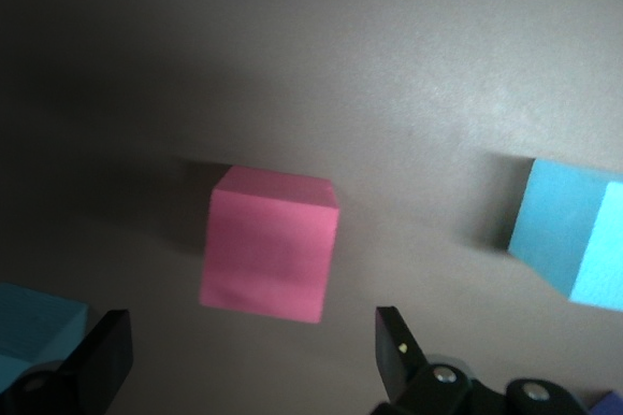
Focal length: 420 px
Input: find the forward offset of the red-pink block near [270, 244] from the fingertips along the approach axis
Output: 36 mm
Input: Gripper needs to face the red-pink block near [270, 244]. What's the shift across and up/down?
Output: 6 mm right / 16 mm up
